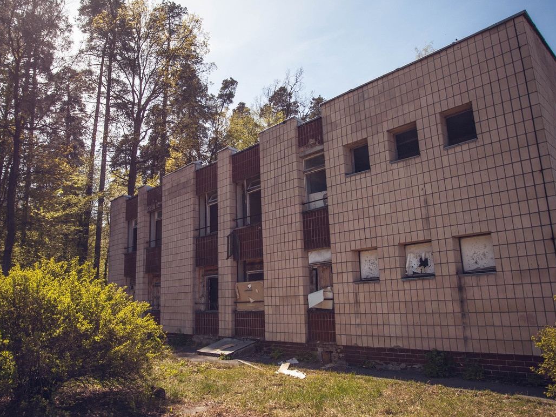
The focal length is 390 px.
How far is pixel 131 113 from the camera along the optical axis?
85.6ft

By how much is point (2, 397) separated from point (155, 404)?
2.33 meters

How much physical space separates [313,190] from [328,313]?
4.01 meters

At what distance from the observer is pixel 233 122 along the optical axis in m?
29.2

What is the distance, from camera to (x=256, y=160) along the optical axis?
47.8ft

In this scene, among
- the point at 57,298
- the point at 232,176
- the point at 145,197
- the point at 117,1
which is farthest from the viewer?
the point at 117,1

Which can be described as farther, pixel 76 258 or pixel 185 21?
pixel 185 21

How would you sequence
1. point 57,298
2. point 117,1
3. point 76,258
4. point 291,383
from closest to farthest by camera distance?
point 57,298, point 76,258, point 291,383, point 117,1

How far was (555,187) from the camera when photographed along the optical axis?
27.0 ft

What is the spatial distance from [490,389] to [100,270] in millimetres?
30437

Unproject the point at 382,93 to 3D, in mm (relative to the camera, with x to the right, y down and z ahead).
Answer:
(2851, -3178, 11132)

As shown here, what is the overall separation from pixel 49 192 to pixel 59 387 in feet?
63.5

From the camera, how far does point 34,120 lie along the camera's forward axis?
2056cm

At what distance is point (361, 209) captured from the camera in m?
11.0

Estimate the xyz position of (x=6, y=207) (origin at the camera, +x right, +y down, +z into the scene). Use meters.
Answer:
(-15.63, -0.05, 20.87)

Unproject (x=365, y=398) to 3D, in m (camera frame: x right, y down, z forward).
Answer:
(1.50, 3.32, 6.87)

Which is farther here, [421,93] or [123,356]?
[421,93]

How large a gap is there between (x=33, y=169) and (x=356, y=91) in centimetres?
1869

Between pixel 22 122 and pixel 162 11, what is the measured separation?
12280 mm

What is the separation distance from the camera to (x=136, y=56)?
25.7m

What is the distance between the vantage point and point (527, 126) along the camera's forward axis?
8.71 meters

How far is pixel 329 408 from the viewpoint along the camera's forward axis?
6229mm

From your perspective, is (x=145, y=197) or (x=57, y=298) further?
(x=145, y=197)
